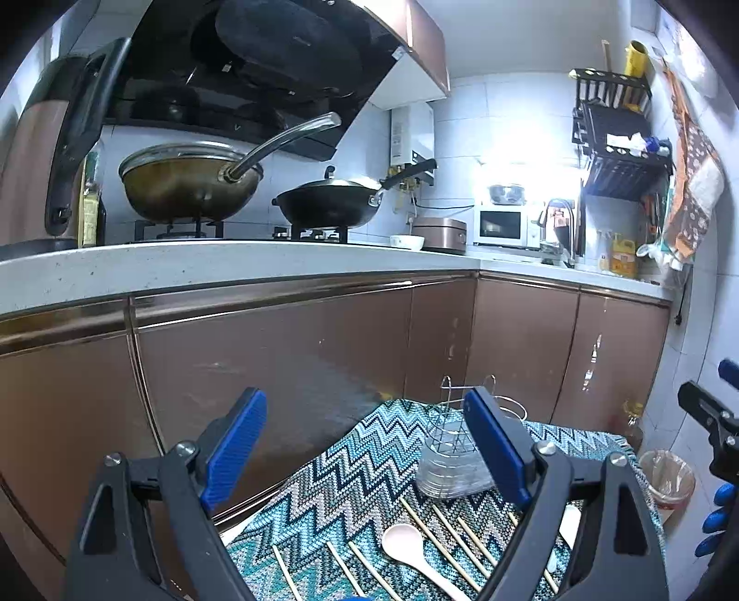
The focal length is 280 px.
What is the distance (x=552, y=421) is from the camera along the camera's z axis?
96.8 centimetres

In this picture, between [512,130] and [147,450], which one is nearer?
[147,450]

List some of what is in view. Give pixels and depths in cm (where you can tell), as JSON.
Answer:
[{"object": "cream spoon", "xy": [410, 549], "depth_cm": 23.8}, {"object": "chopsticks", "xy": [434, 540], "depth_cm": 25.4}, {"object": "bin", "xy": [668, 481]}, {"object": "holder", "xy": [455, 456], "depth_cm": 31.0}]

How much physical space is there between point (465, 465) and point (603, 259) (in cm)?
147.9

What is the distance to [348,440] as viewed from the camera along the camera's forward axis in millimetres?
473

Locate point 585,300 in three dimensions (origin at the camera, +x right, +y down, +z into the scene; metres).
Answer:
(0.848, -0.041, 0.853)

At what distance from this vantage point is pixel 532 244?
1.36 metres

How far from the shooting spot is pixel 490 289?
1092 mm

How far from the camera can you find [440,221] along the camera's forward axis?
1445 mm

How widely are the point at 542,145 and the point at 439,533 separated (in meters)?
1.88

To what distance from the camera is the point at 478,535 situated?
25.7 cm

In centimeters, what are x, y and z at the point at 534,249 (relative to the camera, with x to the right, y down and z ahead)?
(95.0, -34.9, 136.9)

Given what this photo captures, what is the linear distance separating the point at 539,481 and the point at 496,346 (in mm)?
1159

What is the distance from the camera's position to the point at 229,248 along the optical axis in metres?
0.28

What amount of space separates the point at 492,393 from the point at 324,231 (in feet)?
3.17

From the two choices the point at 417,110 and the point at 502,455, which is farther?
the point at 417,110

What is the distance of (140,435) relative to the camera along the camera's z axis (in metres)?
0.21

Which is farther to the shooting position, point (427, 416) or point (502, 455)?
point (427, 416)
